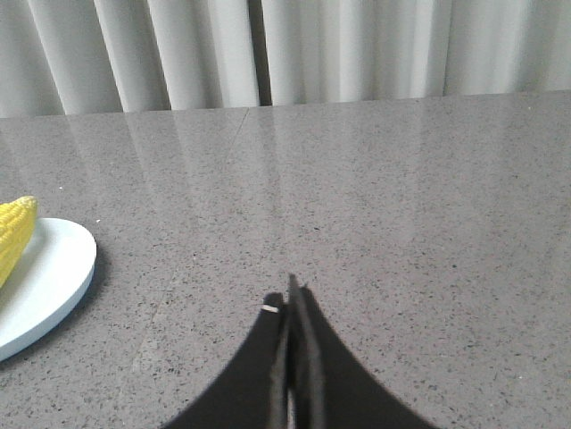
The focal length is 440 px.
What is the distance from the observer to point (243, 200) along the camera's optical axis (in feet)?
1.569

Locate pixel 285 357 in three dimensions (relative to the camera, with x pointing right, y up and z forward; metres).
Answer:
(0.000, -0.029, 0.083)

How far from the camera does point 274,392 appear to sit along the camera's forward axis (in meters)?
0.070

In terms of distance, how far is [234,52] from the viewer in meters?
0.702

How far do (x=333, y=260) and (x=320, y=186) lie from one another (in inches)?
5.17

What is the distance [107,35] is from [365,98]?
0.425m

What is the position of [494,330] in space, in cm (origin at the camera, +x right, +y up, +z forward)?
(14.5, -8.6, 30.3)

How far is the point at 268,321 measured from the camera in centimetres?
9.5

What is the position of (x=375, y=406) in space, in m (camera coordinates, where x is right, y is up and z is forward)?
(0.014, -0.030, 0.066)

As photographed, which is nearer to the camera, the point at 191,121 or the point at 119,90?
the point at 191,121

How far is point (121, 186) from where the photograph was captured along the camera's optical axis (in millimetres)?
530

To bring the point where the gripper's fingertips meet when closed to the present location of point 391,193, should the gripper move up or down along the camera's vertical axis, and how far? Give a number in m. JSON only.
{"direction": "up", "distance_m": 0.043}

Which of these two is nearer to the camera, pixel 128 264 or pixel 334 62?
pixel 128 264

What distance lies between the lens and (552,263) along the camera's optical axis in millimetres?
354

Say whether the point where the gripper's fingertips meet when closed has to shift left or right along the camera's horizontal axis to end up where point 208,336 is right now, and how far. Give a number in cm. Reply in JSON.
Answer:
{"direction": "left", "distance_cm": 5.7}

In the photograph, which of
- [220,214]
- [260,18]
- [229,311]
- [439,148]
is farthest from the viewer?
[260,18]

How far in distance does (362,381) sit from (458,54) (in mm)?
730

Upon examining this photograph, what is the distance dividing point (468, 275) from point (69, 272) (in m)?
0.335

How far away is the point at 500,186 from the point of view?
0.460 m

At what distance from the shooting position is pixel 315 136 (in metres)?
0.612

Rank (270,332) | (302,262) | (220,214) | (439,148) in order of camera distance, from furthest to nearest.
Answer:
(439,148)
(220,214)
(302,262)
(270,332)

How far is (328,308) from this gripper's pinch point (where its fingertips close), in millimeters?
222

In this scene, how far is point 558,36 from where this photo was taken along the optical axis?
0.661 metres

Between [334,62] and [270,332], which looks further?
[334,62]

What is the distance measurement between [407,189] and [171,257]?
0.829 feet

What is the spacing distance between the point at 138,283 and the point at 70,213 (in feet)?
0.550

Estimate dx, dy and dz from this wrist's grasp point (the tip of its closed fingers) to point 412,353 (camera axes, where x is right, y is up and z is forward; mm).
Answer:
(83, -66, 175)
